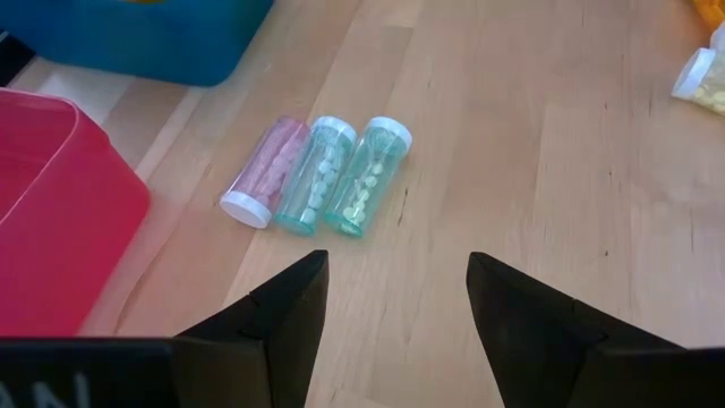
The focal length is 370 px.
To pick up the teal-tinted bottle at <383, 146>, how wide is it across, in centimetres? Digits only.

2.4

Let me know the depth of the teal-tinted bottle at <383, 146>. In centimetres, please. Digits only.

19.8

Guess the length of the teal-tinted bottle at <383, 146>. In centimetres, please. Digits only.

6.6

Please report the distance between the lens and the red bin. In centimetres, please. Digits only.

16.4

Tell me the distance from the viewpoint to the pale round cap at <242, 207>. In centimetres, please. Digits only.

18.6

